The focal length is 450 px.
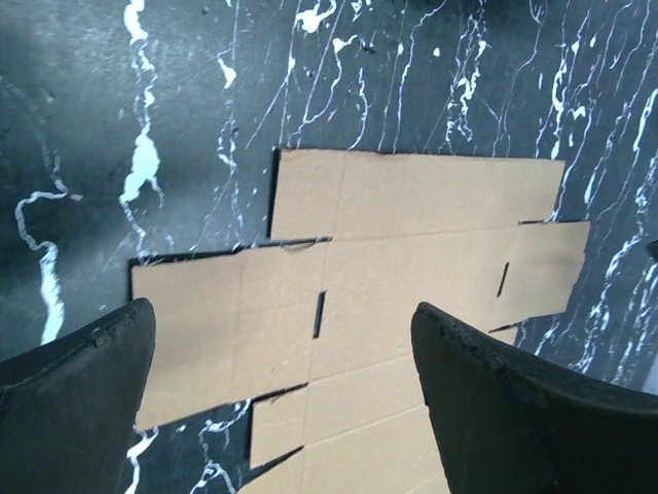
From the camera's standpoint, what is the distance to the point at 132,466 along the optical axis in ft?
0.712

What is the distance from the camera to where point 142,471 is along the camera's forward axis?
0.727 feet

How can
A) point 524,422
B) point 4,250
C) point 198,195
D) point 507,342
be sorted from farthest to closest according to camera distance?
point 507,342, point 198,195, point 4,250, point 524,422

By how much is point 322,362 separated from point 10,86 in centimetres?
20.9

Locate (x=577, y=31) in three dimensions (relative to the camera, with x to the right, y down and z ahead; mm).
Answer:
(167, -145, 315)

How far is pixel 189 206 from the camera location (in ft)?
0.630

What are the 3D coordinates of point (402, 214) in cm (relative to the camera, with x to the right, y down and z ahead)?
(4.3, -1.9, 27.1)

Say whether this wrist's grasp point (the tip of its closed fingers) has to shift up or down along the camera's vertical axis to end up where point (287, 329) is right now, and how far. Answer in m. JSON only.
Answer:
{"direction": "down", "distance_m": 0.027}

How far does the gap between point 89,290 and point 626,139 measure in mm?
436

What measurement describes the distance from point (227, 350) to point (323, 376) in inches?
2.90

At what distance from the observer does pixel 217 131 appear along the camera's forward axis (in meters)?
0.189

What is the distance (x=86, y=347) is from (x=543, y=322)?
16.63 inches

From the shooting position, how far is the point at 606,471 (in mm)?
62

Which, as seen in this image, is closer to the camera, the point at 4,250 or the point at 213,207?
the point at 4,250

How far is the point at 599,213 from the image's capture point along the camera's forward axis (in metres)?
0.422

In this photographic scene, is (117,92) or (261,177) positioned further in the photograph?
(261,177)

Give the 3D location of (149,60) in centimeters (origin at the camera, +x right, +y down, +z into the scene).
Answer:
(-6.9, -7.1, 16.4)

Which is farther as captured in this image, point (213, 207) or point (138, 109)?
point (213, 207)

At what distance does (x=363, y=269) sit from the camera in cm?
26.6

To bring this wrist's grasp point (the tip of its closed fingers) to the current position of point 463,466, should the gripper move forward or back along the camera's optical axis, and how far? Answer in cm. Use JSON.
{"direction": "back", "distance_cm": 4.4}

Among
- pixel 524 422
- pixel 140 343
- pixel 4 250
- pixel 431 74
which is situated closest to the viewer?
pixel 524 422

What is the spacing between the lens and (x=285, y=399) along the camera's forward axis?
0.863ft

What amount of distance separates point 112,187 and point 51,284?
46mm

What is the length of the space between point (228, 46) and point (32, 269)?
119 millimetres

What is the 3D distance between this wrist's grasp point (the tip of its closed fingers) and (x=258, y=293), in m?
0.082

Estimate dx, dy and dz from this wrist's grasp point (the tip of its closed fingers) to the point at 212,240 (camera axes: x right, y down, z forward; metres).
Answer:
(-0.038, -0.022, 0.055)

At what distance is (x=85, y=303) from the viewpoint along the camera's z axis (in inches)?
7.00
